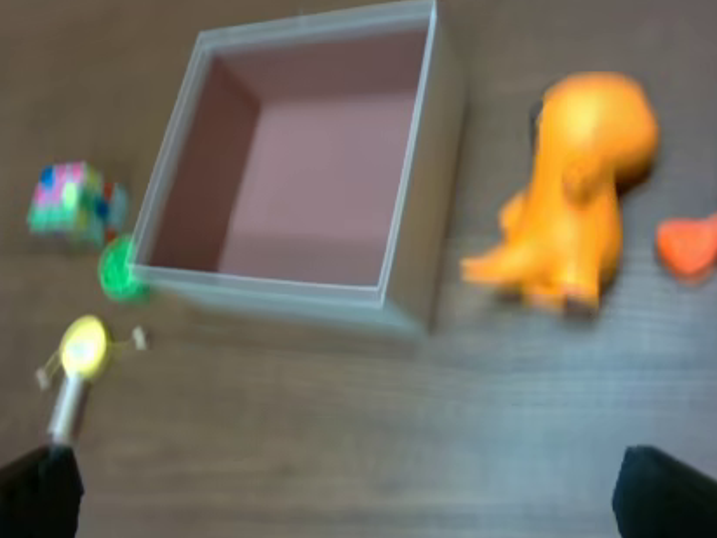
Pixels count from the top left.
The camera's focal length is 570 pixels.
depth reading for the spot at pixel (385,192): 421 millimeters
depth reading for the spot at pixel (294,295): 327 millimeters
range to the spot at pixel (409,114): 434 millimeters
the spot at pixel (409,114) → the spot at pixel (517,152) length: 90 millimeters
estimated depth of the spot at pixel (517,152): 394 millimeters
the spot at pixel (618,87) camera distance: 326 millimeters
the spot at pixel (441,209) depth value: 380 millimeters
